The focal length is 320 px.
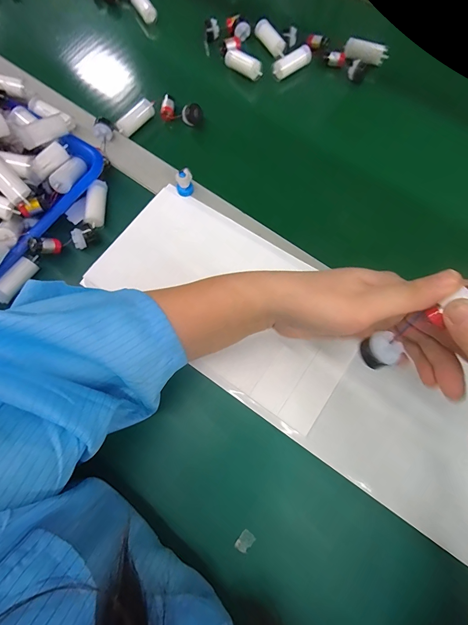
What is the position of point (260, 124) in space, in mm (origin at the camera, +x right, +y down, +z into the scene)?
(38, -266, 458)

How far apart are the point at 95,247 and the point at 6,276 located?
0.09 metres

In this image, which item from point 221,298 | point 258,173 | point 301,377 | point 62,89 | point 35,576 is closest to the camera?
point 35,576

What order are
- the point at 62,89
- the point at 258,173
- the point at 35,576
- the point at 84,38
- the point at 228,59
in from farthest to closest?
the point at 62,89, the point at 84,38, the point at 258,173, the point at 228,59, the point at 35,576

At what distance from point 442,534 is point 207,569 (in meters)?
0.18

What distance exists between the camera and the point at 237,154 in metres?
0.47

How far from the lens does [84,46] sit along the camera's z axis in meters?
1.10

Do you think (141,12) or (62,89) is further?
(62,89)

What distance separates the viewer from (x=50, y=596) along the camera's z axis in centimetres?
14.6

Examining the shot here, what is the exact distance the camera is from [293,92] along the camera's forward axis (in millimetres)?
447

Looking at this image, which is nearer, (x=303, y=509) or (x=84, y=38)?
(x=303, y=509)

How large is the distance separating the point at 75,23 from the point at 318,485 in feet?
4.59

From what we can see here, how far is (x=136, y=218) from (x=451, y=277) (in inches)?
11.91

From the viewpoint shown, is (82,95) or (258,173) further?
(82,95)

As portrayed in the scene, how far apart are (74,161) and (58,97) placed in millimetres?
149

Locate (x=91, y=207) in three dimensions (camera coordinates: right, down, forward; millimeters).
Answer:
(-152, -112, 343)

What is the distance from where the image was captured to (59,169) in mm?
345

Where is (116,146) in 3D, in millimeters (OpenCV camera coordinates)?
(-142, -201, 391)

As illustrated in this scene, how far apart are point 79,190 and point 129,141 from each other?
98 mm

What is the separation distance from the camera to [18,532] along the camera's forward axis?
15.9cm

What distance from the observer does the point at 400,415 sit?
286 mm

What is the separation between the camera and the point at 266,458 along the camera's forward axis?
346 mm

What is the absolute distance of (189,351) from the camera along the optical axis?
9.85 inches
